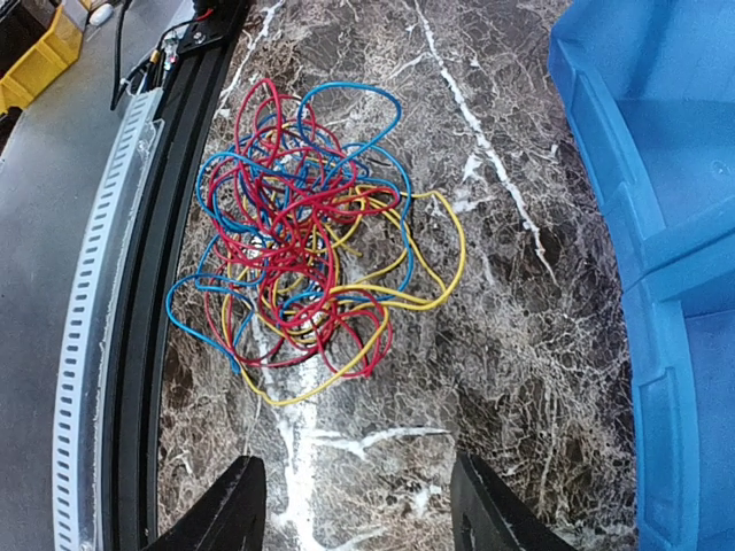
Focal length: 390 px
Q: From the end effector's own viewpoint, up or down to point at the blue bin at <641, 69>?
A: up
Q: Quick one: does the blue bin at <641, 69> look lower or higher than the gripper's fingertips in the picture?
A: higher
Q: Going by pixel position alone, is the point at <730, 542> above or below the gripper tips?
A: below
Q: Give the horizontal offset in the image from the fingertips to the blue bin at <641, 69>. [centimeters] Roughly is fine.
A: right: 18
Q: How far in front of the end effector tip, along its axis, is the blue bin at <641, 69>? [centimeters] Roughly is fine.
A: 16
